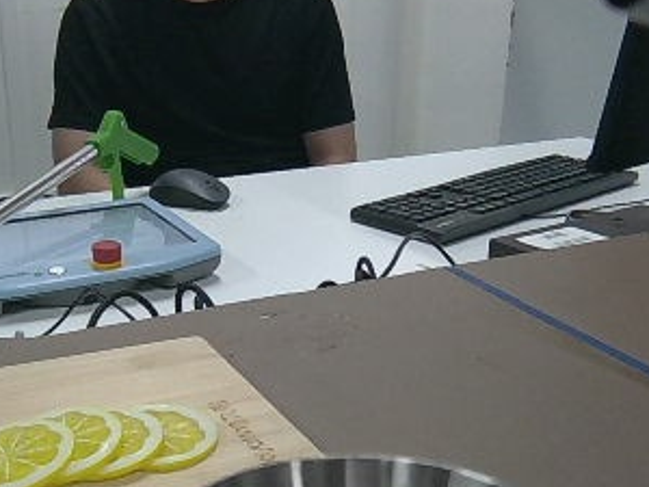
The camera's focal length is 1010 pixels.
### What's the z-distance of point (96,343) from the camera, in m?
Around 0.599 metres.

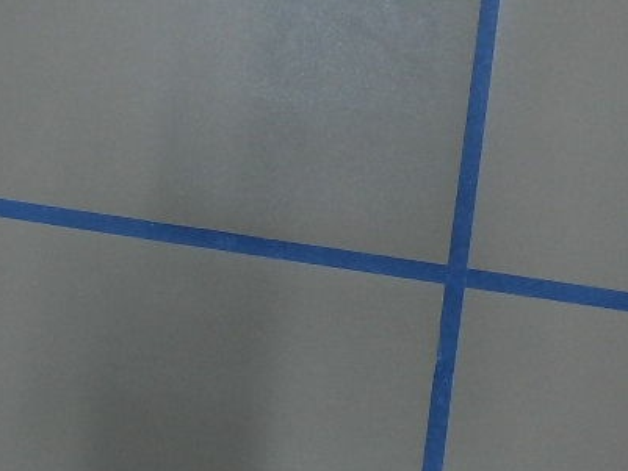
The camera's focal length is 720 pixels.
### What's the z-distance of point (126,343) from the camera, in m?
Around 0.375 metres.

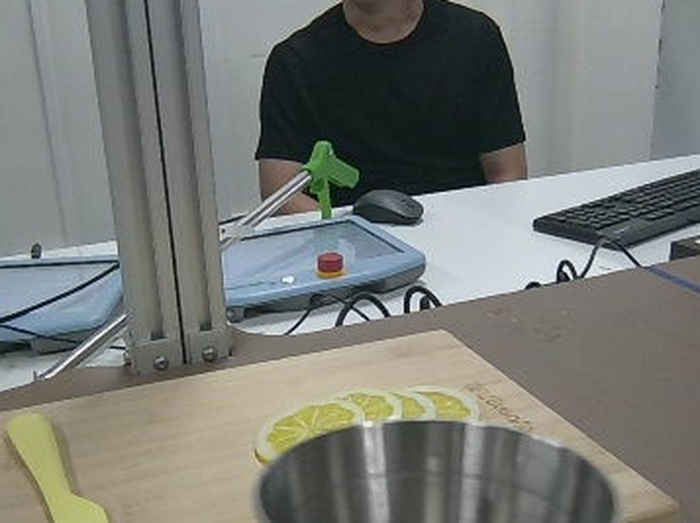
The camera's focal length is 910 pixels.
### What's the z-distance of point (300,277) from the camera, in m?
Around 1.005 metres.

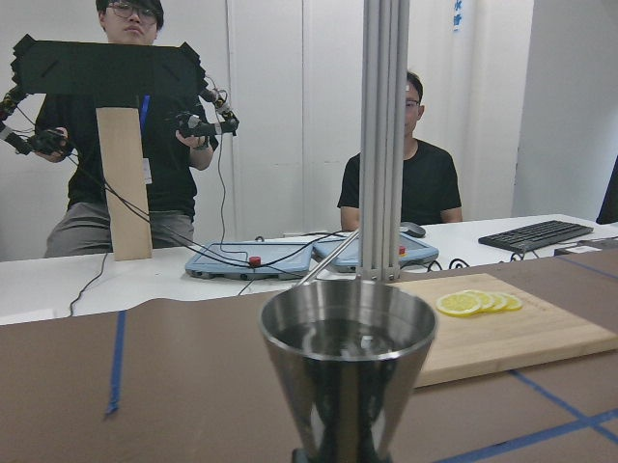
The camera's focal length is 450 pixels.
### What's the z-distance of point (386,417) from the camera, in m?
Around 0.112 metres.

